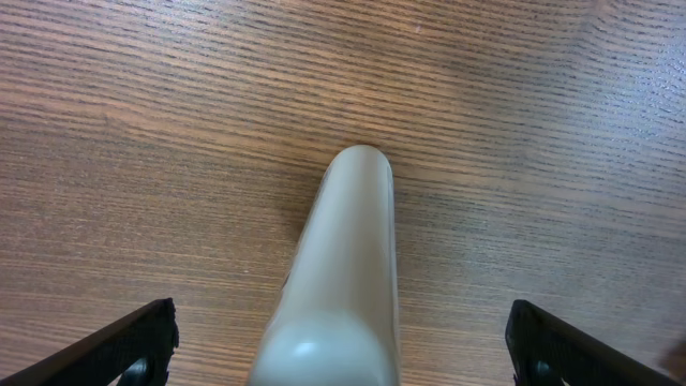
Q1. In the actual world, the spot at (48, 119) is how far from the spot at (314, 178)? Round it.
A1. Approximately 11 centimeters.

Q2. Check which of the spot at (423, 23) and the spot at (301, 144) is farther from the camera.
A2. The spot at (301, 144).

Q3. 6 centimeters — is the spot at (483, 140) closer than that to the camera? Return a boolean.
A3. False

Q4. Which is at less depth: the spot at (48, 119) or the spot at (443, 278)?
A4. The spot at (48, 119).

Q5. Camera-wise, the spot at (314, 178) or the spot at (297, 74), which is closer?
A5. The spot at (297, 74).

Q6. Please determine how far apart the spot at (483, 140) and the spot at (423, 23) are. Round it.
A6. Approximately 5 centimeters.

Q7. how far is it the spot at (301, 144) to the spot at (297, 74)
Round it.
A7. Approximately 3 centimeters.

